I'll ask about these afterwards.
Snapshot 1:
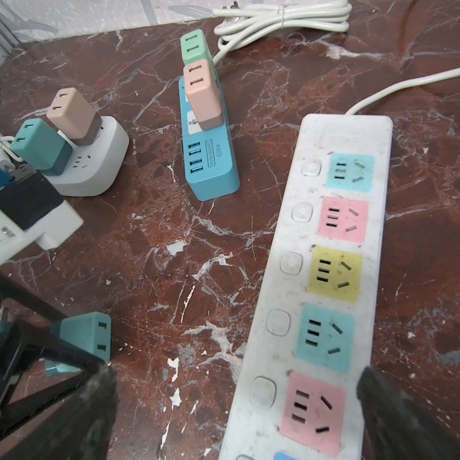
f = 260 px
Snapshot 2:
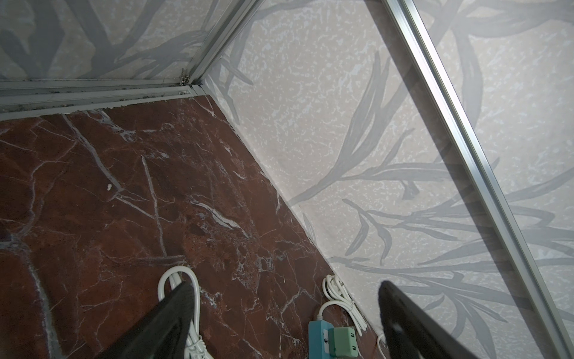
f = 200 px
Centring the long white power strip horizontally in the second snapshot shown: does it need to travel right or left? Right
